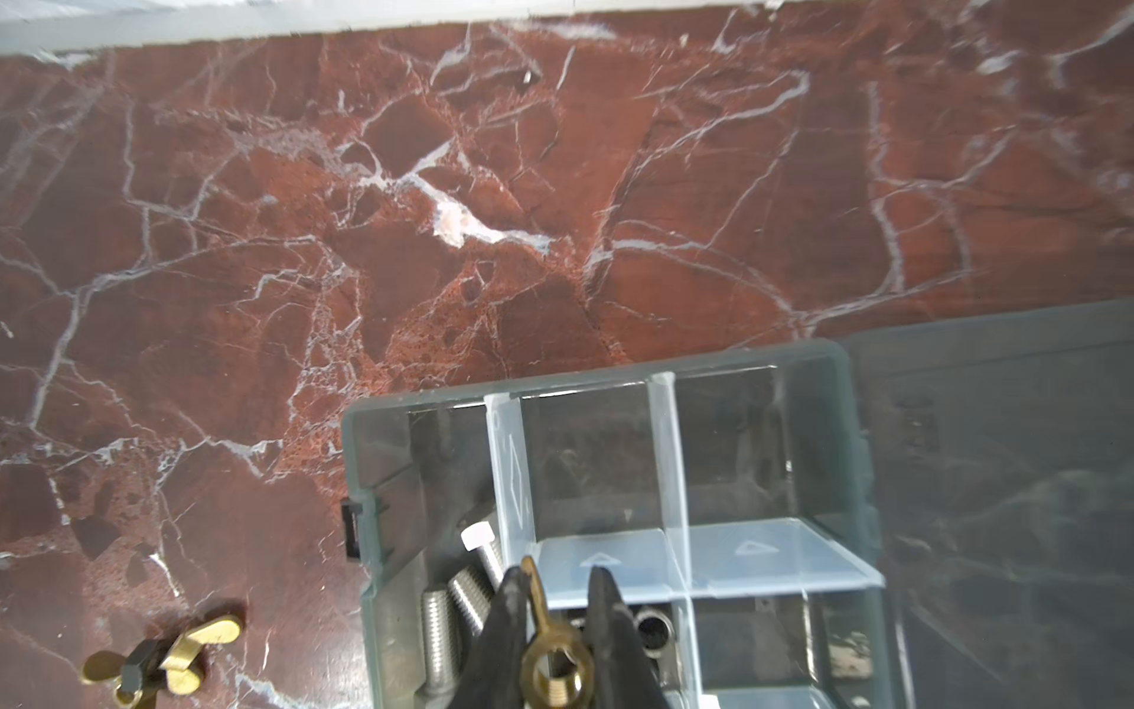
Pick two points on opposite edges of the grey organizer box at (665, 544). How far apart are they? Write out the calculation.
Actual span ≈ 19.3 cm
Endpoints: (372, 577), (875, 522)
Span in the image = √((875 − 372)² + (577 − 522)²) = 506 px
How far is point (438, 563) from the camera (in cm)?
20.5
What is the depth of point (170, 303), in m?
0.227
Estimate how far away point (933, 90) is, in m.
0.187
